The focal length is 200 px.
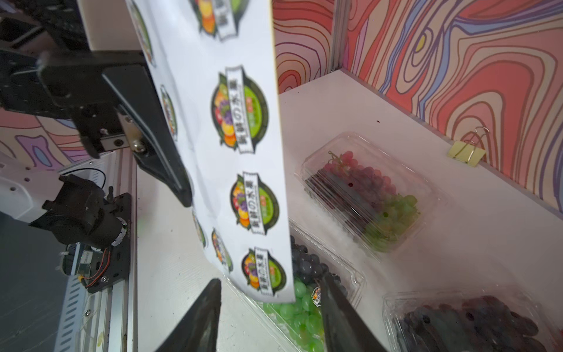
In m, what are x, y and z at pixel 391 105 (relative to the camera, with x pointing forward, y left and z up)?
(0.556, -0.338, 0.186)

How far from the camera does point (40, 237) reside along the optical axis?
1.466ft

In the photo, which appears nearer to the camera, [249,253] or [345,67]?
[249,253]

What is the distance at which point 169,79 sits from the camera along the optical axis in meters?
0.07

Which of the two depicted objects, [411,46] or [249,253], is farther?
[411,46]

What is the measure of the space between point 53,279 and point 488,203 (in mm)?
840

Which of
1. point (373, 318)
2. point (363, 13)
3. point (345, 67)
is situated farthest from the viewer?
point (345, 67)

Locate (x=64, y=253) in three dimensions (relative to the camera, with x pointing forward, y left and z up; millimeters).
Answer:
(413, 434, -153)

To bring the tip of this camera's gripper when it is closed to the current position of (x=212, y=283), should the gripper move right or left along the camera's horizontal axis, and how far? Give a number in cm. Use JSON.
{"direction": "left", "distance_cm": 2.7}

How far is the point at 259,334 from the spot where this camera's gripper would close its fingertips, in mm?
266

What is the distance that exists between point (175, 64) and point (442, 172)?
525 mm

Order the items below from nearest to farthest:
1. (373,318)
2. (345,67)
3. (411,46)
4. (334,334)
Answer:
(334,334), (373,318), (411,46), (345,67)

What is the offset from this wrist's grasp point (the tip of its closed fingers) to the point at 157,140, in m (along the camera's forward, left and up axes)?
(0.007, 0.060, 0.068)

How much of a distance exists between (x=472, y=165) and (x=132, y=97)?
58.1 cm

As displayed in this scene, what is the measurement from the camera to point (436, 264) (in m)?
0.32

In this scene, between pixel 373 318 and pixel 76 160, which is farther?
pixel 76 160

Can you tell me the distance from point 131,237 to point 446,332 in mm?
536

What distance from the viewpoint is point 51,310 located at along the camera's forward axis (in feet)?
1.16

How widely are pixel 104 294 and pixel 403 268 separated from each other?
0.53 m

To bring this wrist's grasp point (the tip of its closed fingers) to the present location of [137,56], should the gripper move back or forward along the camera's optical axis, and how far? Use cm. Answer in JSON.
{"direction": "forward", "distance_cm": 2.5}

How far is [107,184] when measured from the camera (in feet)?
1.68

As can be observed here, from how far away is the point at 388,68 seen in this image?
56.2cm

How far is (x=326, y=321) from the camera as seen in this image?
85mm

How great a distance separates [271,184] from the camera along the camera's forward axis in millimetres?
67

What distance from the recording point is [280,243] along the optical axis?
7.5 cm

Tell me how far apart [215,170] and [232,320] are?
0.32m

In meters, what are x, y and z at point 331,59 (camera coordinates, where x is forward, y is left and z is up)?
(0.726, -0.221, 0.401)
